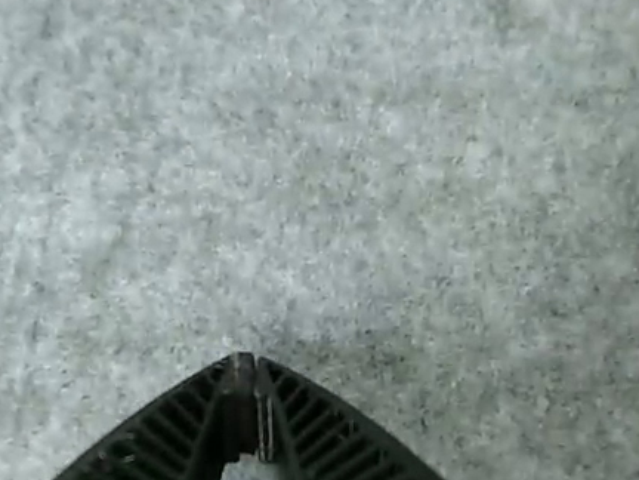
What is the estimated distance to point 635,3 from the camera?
0.131 metres

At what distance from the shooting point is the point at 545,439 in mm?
126

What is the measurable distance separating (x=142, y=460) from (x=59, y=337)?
0.049 meters

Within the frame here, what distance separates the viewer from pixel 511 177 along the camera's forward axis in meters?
0.130

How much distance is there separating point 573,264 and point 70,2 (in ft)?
0.370

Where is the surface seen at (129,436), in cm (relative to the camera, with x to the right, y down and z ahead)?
(-2.9, 2.9, 9.9)

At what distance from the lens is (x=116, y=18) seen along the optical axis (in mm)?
138

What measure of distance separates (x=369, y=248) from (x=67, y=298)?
61 mm

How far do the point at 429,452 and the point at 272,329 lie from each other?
0.037 meters

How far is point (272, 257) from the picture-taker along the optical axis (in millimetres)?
131

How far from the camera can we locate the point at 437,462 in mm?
126

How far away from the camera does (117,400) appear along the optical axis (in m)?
0.131

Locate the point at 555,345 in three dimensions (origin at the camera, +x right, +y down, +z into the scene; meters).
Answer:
(0.044, 0.020, 0.127)

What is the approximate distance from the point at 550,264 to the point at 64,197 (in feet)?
0.316

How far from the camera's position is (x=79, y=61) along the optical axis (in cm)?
13.8

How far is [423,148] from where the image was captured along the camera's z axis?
13.1 cm

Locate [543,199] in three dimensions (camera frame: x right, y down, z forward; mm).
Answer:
(42, -8, 129)

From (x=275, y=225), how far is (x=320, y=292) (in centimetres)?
1.6
